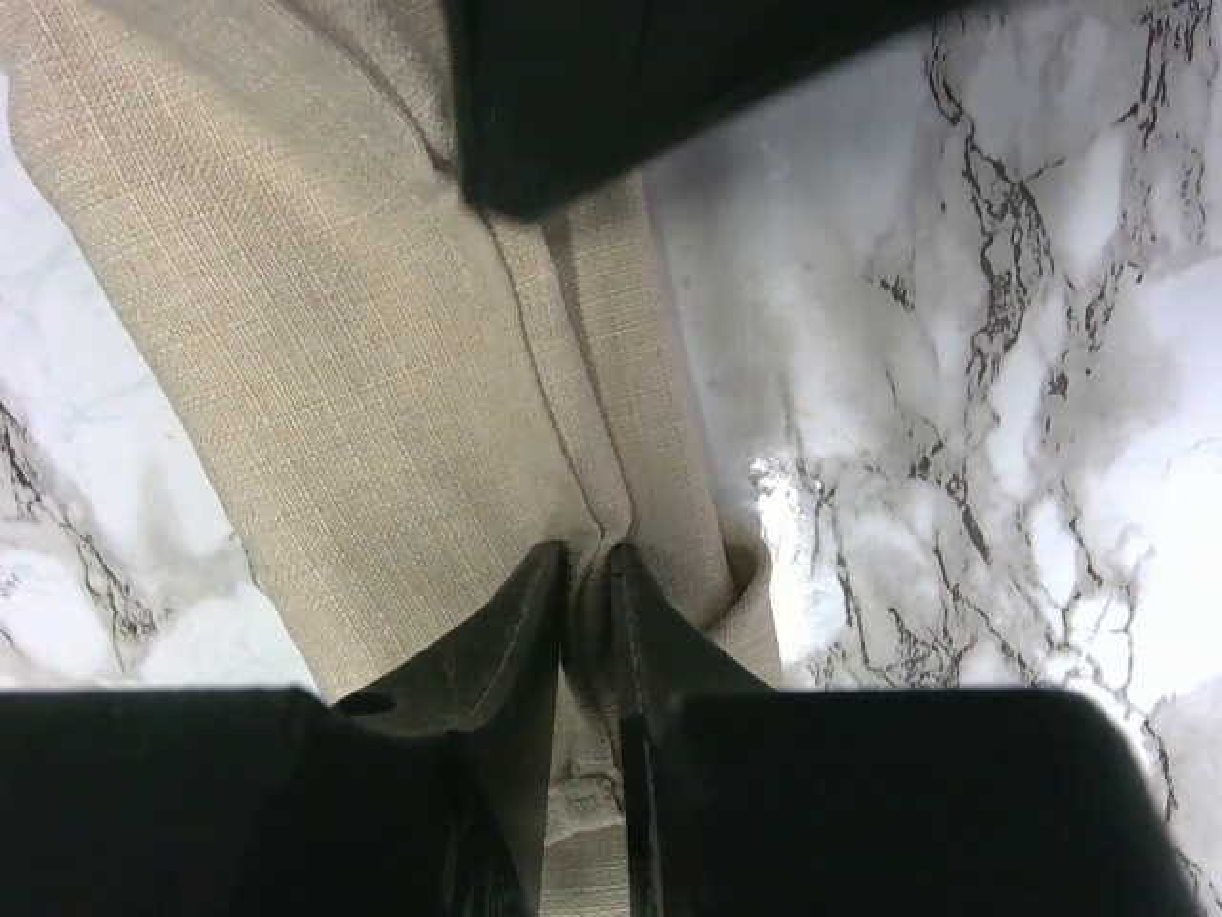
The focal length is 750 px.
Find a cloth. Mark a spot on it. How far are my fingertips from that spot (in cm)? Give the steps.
Where the fingertips would meet: pixel (585, 561), depth: about 14.9 cm
Cloth: pixel (422, 386), depth: about 13.3 cm
Ahead = object depth - fingertip depth = 13.3 - 14.9 = -1.6 cm
Right of the fingertips: about -2.8 cm
Down from the fingertips: about -3.3 cm
Total distance = sqrt(ahead^2 + right^2 + down^2) = sqrt((-1.6)^2 + (-2.8)^2 + (-3.3)^2) = 4.6 cm
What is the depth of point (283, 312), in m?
0.128
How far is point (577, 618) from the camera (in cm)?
14.3
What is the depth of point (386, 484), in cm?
13.8
